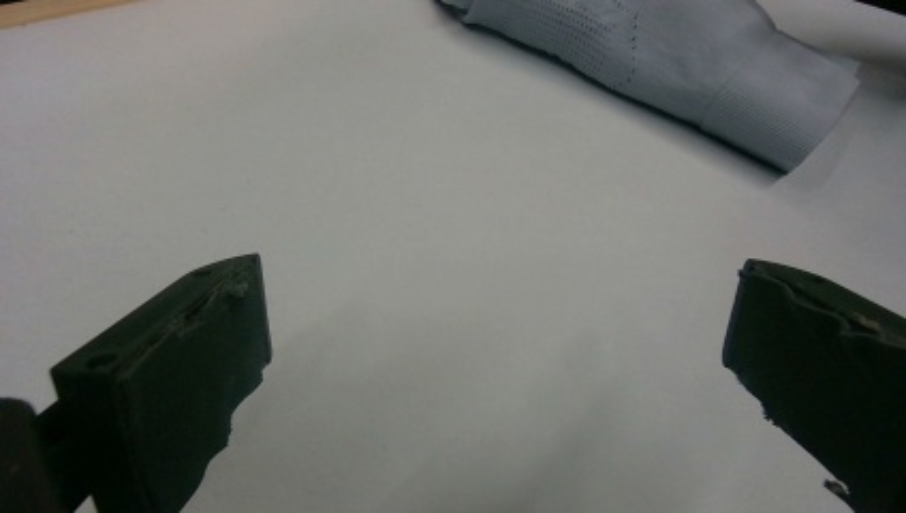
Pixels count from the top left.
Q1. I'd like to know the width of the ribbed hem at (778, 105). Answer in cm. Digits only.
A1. 5.1

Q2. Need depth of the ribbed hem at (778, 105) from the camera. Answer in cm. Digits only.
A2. 23.8

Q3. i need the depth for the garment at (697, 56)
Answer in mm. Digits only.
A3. 259

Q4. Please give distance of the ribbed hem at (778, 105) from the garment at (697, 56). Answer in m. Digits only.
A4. 0.051

